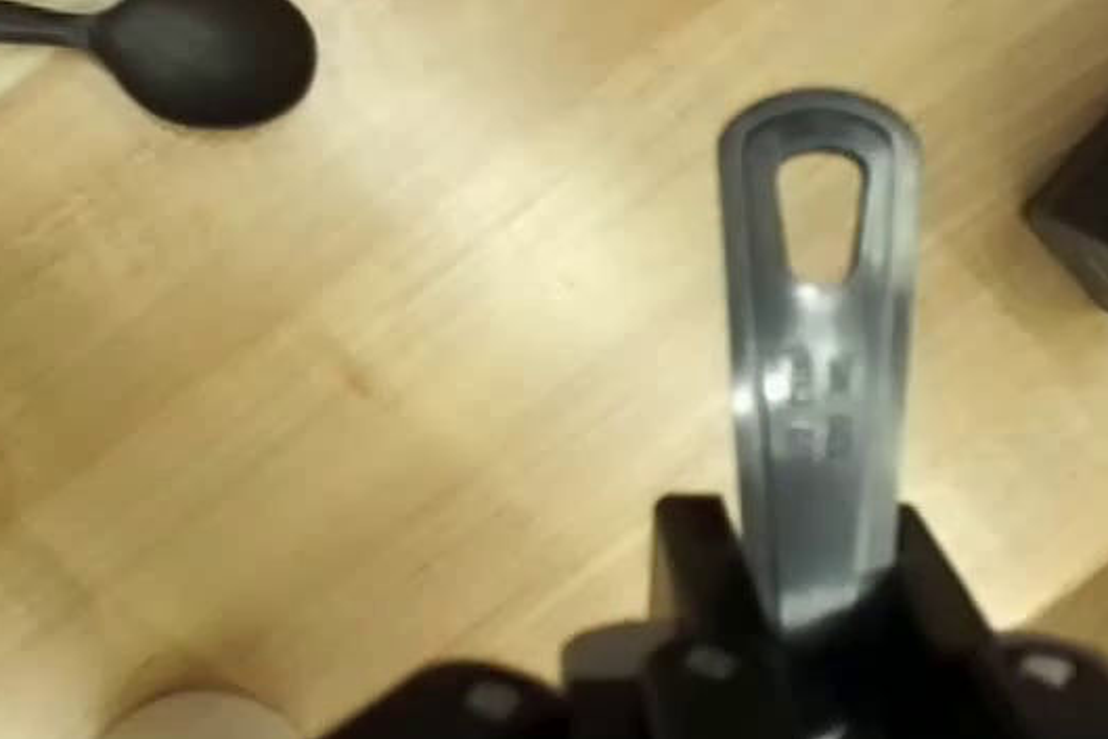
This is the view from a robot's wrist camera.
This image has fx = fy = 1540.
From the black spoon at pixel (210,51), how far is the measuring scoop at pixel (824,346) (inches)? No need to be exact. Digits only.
9
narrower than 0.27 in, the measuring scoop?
no
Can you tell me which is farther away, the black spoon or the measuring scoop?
black spoon
